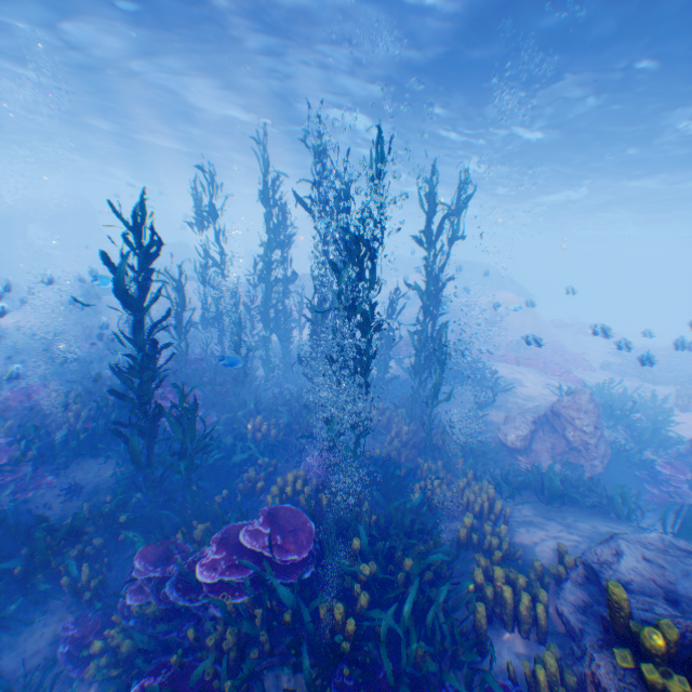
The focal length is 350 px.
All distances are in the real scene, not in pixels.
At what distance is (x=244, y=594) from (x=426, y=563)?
112 inches

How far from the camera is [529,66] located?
12.3m

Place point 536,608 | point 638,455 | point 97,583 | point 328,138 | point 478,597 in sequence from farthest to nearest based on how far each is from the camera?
1. point 328,138
2. point 638,455
3. point 97,583
4. point 478,597
5. point 536,608

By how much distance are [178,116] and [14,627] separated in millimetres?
23032

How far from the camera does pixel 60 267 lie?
116 feet

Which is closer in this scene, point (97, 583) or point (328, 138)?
point (97, 583)

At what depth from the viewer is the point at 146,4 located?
35.4 feet

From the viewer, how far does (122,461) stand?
27.1 feet

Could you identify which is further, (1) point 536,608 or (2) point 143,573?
(2) point 143,573

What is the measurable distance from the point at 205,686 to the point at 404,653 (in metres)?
2.41

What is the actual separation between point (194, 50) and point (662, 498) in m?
21.7

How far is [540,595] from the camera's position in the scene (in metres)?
4.80

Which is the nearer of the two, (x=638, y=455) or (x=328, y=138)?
(x=638, y=455)

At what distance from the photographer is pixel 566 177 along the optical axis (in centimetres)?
2538

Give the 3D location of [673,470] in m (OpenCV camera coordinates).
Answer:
(9.44, 3.60, 9.98)

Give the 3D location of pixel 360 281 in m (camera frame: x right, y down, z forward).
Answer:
(0.26, -1.13, 6.09)

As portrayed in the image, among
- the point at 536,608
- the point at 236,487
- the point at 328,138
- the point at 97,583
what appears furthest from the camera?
the point at 328,138

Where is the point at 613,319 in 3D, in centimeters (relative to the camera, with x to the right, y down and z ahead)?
(4244, -420, 5488)

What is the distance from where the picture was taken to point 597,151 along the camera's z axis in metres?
19.8

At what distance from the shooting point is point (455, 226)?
417 inches

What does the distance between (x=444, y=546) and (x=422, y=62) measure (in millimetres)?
15316

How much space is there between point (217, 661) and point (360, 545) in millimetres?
2333

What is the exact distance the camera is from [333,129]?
19.8 m
